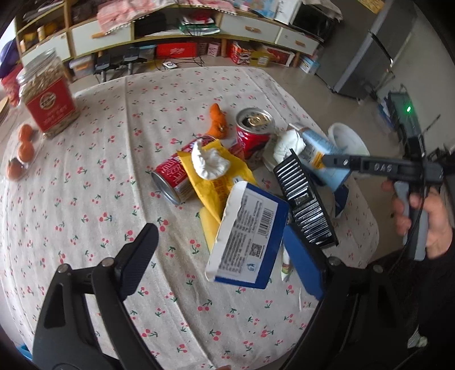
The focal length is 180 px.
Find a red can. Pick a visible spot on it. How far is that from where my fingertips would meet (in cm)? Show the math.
Where the fingertips would meet: at (220, 225), depth: about 13.1 cm
Red can: at (255, 122), depth: about 19.7 cm
Forward = object depth - fingertip depth = 19.7 - 13.1 = 6.6 cm
Right of the fingertips: about 4.1 cm
Down from the fingertips: about -10.1 cm
Straight-line distance = sqrt(forward^2 + right^2 + down^2) = sqrt(6.6^2 + 4.1^2 + (-10.1)^2) = 12.7 cm
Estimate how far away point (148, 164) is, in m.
0.226
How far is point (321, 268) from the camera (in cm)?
6.4
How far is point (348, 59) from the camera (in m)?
0.964
